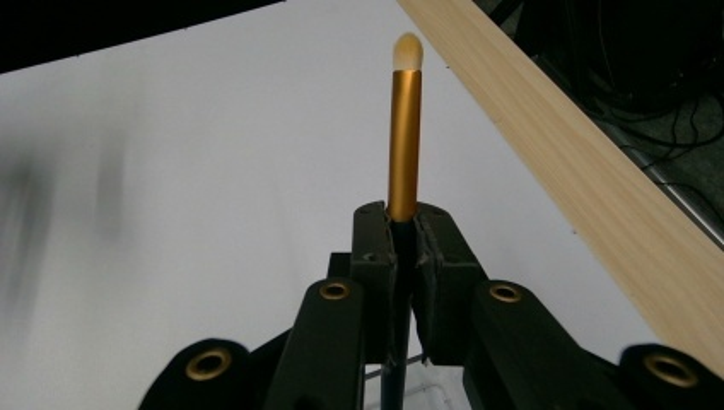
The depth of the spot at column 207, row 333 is 249 millimeters.
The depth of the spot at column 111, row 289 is 272 millimeters.
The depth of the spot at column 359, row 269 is 74 millimeters.
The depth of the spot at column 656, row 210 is 296 millimeters.
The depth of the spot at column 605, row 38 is 1102 millimeters.
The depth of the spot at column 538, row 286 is 249 millimeters.
